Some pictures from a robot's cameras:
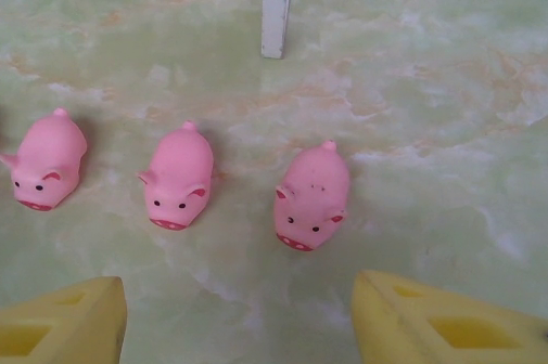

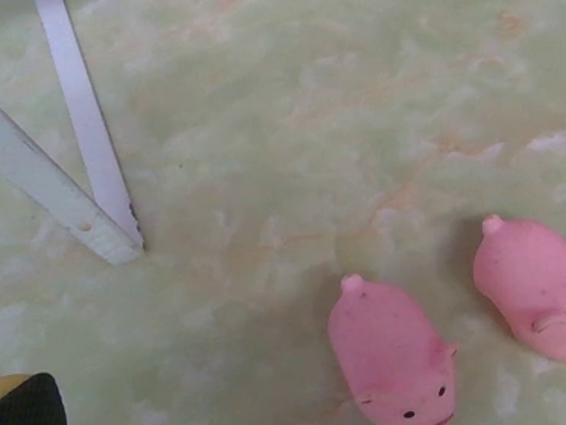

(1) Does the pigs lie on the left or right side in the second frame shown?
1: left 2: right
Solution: 2
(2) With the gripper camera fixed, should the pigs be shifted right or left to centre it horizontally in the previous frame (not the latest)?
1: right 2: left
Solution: 1
